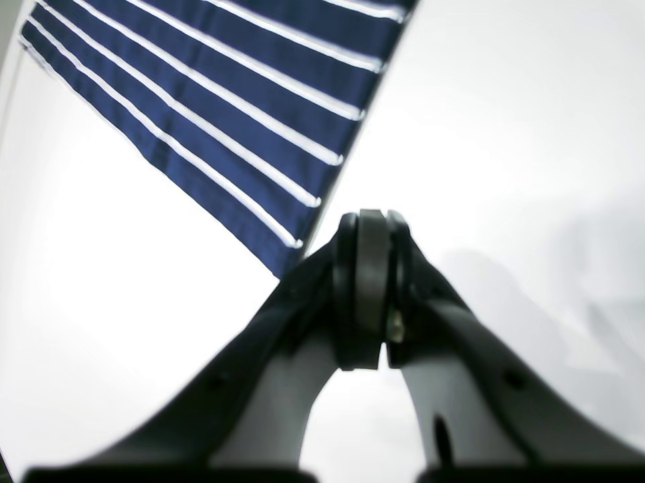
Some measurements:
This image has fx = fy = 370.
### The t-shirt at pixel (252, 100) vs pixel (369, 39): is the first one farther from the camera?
Yes

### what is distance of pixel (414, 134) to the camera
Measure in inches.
Depth: 8.0in.

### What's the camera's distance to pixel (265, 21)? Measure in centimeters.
28.1cm from the camera.

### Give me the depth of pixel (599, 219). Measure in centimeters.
Close to 14.4cm.

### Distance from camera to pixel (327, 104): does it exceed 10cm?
Yes

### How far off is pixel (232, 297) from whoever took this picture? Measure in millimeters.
Depth: 297mm.

